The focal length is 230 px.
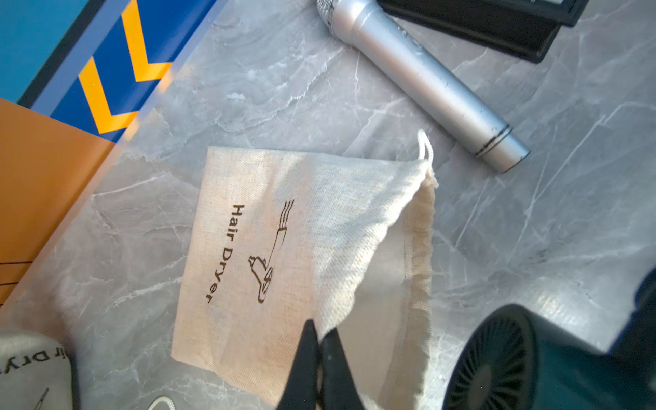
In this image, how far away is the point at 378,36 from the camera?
0.21m

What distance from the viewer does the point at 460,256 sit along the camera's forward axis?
19.7 cm

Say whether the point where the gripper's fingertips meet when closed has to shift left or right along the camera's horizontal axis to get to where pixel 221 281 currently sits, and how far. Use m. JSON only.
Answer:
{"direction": "left", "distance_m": 0.101}

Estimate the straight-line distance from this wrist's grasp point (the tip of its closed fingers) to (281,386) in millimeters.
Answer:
68

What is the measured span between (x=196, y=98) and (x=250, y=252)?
0.20 meters

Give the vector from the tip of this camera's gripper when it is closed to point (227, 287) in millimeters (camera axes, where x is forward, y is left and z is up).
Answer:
(133, 93, -30)

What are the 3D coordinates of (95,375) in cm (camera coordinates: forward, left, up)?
(25.7, 25.3, -18.3)

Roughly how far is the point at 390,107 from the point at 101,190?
36.9 cm

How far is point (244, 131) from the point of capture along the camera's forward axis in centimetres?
26.4

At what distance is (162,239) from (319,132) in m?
0.21

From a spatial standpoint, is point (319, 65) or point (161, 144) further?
point (161, 144)

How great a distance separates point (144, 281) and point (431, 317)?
0.993 feet

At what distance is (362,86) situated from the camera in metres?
0.24

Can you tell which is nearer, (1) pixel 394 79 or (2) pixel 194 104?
(1) pixel 394 79

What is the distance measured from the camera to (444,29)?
22.6 cm

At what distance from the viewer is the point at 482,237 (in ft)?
0.64

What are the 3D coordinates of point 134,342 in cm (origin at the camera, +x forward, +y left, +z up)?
(25.2, 20.4, -14.5)

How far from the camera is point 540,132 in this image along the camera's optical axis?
0.20m

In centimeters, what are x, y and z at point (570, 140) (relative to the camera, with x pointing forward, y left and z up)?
(19.2, -20.9, 4.8)

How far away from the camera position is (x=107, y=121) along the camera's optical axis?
1.020ft

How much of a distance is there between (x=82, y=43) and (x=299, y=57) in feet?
0.79

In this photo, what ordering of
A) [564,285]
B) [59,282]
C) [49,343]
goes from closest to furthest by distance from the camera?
[564,285] < [49,343] < [59,282]

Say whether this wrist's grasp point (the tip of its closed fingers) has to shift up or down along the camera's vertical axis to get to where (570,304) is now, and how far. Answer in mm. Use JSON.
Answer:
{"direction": "down", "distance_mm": 23}

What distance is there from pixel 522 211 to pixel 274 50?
0.969 feet

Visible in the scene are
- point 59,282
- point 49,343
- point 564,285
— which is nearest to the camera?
point 564,285

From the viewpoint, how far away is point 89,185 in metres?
0.31
